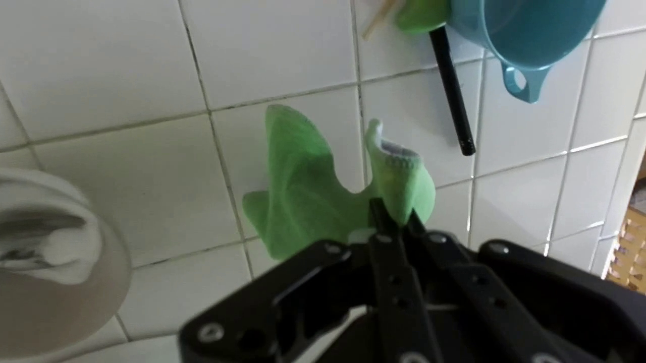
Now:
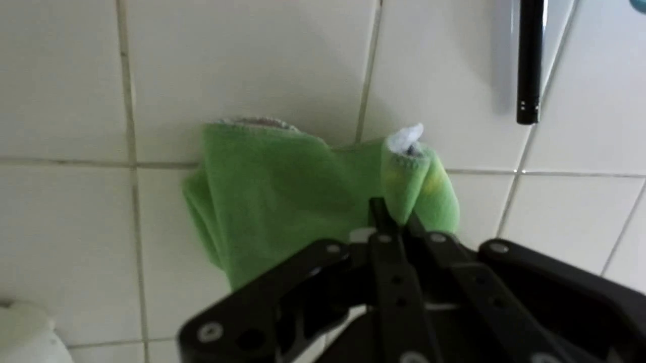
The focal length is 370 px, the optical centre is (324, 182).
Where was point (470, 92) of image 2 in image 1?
[428, 144]
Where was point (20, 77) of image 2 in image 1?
[179, 214]
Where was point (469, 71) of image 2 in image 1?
[425, 133]
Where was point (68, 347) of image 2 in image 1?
hidden
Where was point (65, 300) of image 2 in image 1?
hidden
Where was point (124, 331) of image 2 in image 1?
hidden
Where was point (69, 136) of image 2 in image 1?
[207, 235]
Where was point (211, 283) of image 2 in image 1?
hidden
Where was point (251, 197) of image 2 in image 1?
hidden
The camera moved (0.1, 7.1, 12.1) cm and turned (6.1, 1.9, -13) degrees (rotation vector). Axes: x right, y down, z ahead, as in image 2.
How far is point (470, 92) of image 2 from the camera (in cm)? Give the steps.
Same point in image 1: (428, 144)
Lens distortion: small
Corrected for the turn = (428, 144) rotated by (-6.1, -1.9, 13) degrees = (416, 206)
Disparity in y = 206 - 92 = 114 px
Pixels from centre = 206 - 182 = 24 px
Depth = (focal length · move down - pixels from centre · move ahead) / disparity = (370 · 7.1 - 24 · 12.1) / 114 = (2627 - 290.4) / 114 = 2336.6 / 114 = 20.5 cm
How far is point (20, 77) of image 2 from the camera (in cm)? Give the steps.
Same point in image 1: (179, 214)
Lens distortion: small
Corrected for the turn = (179, 214) rotated by (-6.1, -1.9, 13) degrees = (155, 219)
Disparity in y = 219 - 77 = 142 px
Pixels from centre = 219 - 182 = 37 px
Depth = (focal length · move down - pixels from centre · move ahead) / disparity = (370 · 7.1 - 37 · 12.1) / 142 = (2627 - 447.7) / 142 = 2179.3 / 142 = 15.3 cm
